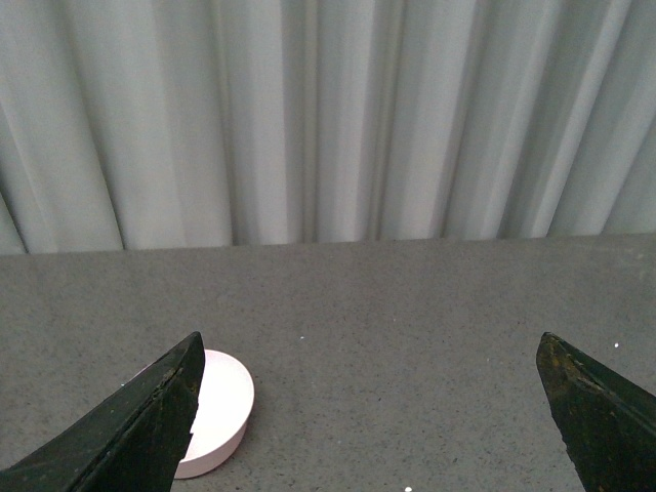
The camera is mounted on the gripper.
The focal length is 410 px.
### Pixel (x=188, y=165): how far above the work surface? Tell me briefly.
Its height is 0.144 m.

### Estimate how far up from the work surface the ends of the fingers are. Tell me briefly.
I'd estimate 0.283 m.

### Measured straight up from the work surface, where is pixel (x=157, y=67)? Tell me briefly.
It's 0.280 m up.

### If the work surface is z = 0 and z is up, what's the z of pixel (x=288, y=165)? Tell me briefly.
It's 0.139 m up.

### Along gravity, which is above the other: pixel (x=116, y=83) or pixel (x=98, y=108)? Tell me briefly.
Pixel (x=116, y=83) is higher.

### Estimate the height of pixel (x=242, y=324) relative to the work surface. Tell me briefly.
Its height is 0.000 m.

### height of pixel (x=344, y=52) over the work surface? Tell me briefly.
It's 0.303 m up.

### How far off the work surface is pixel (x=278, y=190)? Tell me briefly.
Its height is 0.095 m.

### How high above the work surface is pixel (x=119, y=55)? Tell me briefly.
Its height is 0.293 m.

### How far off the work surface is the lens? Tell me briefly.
The camera is at 0.352 m.

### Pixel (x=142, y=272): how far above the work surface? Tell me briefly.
It's 0.000 m up.

